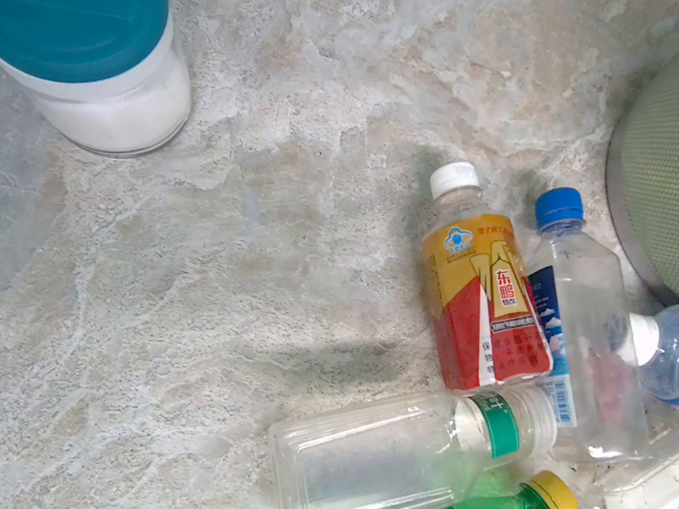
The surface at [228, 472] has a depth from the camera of 26.0 cm.
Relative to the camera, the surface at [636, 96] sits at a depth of 37.0 cm.
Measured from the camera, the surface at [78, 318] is 28.0 cm away.
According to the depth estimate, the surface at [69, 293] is 28.4 cm from the camera.
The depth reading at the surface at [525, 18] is 37.9 cm.
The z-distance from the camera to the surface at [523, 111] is 35.2 cm.
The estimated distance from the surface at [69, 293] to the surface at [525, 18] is 37.9 cm.
